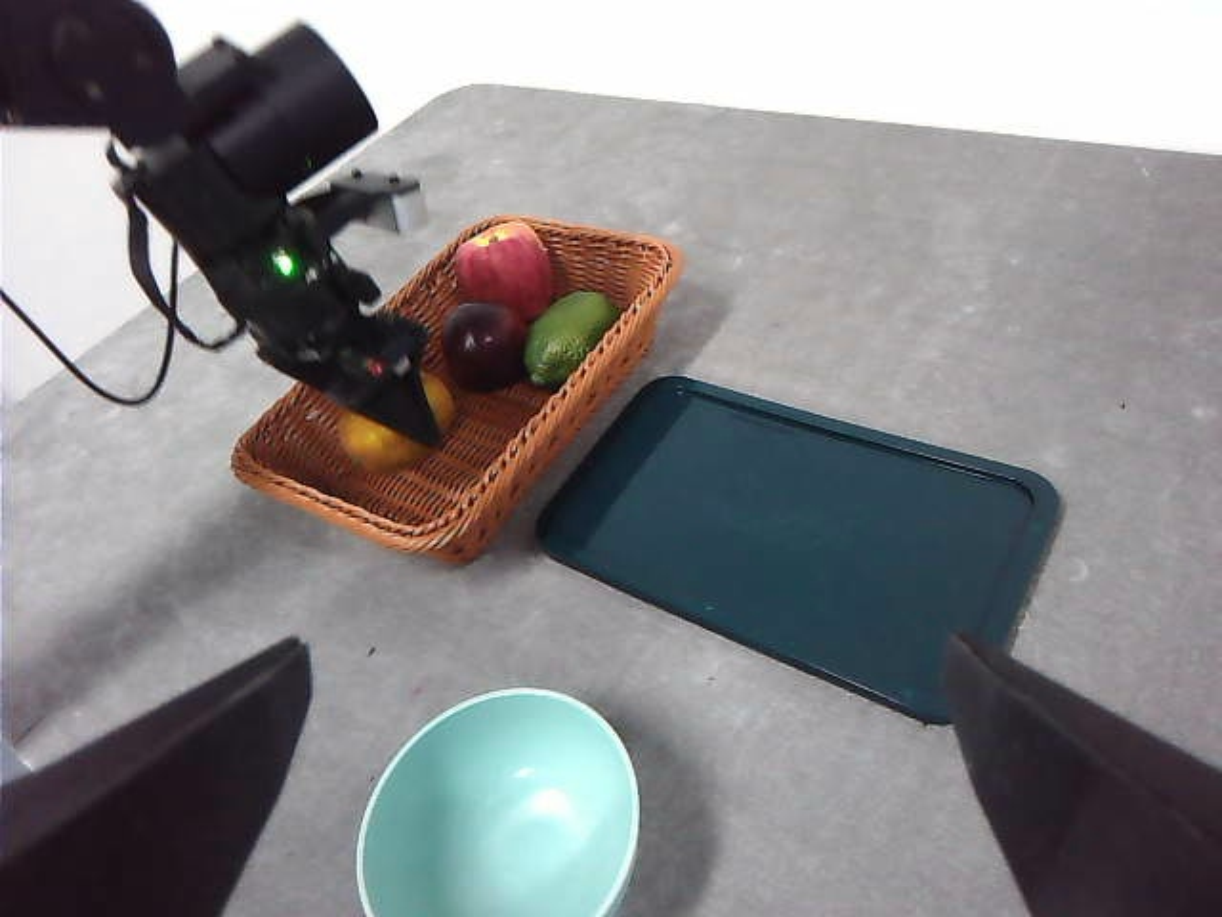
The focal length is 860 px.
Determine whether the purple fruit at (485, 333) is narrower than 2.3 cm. Nope
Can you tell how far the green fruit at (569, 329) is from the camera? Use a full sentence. The distance from the camera to the green fruit at (569, 329) comes out to 56.6 cm.
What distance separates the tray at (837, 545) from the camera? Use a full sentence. The estimated depth of the tray at (837, 545) from the camera is 47.5 cm.
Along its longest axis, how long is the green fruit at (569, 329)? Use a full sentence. The longest side of the green fruit at (569, 329) is approximately 7.2 cm.
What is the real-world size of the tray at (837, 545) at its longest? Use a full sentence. Taking its longest dimension, the tray at (837, 545) measures about 26.5 cm.
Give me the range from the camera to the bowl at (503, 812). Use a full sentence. The estimated depth of the bowl at (503, 812) from the camera is 40.7 cm.
